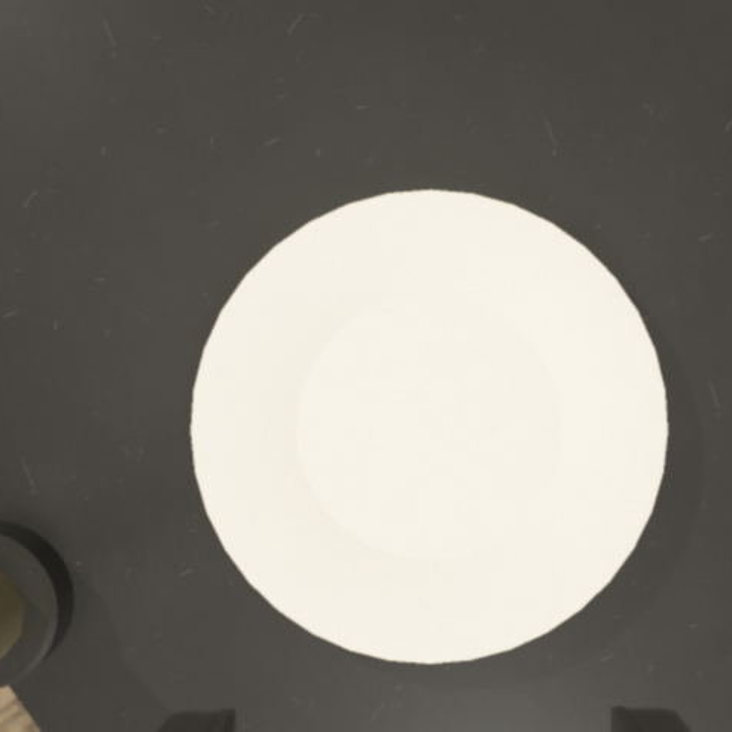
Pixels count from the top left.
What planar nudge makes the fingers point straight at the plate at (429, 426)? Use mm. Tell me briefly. Jog 3 millimetres right and 2 millimetres up.
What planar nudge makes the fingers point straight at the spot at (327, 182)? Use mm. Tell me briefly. Jog 53 millimetres left and 136 millimetres up.
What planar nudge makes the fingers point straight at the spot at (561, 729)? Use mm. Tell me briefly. Jog 80 millimetres right and 176 millimetres down.
